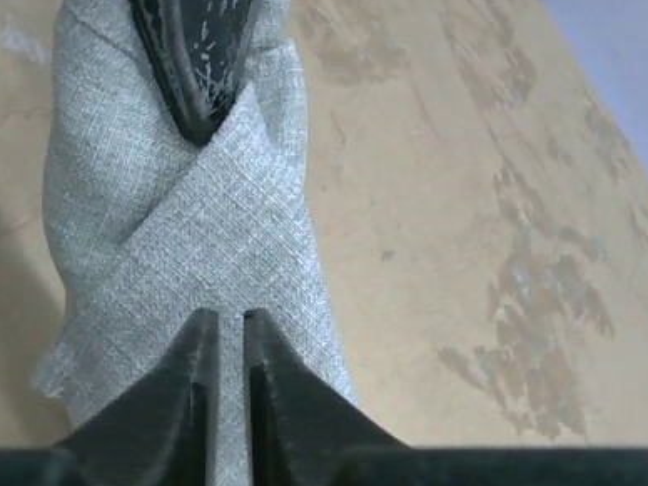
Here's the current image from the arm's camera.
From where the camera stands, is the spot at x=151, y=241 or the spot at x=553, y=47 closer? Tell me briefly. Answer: The spot at x=151, y=241, it seems.
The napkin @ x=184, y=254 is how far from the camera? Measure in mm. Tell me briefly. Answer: I'd estimate 167 millimetres.
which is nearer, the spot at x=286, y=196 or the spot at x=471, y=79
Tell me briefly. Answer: Closer: the spot at x=286, y=196
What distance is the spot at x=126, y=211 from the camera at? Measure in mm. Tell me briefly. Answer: It's 169 millimetres away.
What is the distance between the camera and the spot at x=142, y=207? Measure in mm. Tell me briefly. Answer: That's 169 millimetres.
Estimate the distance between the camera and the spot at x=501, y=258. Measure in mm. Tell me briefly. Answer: 429 millimetres, roughly.
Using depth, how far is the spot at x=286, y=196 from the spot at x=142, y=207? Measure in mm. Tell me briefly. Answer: Estimated: 34 millimetres.
